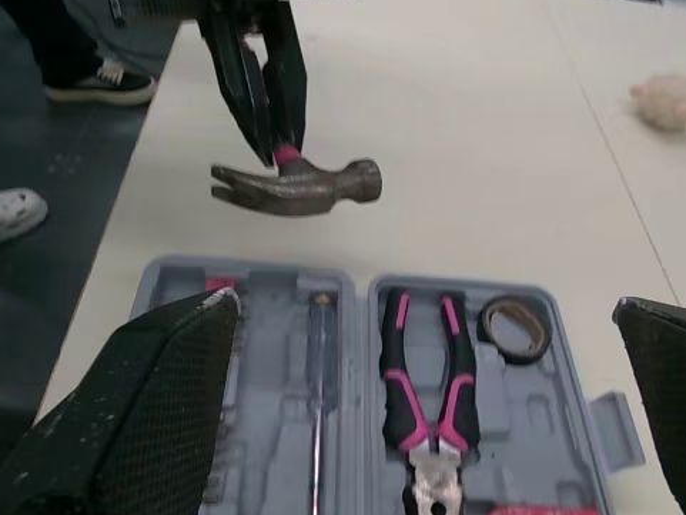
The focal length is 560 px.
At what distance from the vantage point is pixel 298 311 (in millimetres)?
328

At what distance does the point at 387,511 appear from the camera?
25.3 centimetres

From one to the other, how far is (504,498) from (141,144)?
0.34 m

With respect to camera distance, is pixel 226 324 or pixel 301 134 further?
pixel 301 134

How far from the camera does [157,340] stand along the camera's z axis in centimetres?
7.3

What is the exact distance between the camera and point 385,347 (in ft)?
1.01

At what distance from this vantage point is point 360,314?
320 mm

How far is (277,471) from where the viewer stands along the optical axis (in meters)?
0.26

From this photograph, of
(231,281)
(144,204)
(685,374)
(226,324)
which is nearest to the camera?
(685,374)

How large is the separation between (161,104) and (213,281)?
193 mm

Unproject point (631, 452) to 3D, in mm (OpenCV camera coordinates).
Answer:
(144, 98, 265)

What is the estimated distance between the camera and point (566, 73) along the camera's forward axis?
0.56 m

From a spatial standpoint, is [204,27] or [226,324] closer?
[226,324]

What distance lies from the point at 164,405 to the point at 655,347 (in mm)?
74

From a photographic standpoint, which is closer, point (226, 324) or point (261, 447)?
point (226, 324)

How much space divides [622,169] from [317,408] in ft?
1.15

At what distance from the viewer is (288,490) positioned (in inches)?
10.01

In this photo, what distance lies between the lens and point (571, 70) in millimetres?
567

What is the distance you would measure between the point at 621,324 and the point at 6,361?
16.73 inches

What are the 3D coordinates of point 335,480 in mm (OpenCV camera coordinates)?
(-3, 104, 259)

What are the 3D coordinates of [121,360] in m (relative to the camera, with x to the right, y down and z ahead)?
(-0.027, 0.013, 0.070)

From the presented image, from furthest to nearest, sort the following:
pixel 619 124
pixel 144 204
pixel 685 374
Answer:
pixel 619 124, pixel 144 204, pixel 685 374
